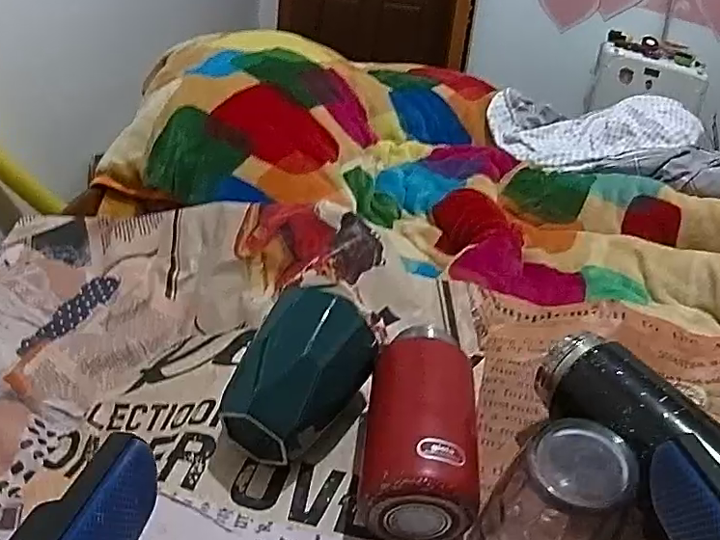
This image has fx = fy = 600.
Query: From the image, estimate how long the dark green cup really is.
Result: It's 105 mm long.
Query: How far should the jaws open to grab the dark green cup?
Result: I'd estimate 64 mm.
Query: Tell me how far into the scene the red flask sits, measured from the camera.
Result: The red flask sits about 268 mm away.
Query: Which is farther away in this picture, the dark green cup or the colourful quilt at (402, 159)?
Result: My answer is the colourful quilt.
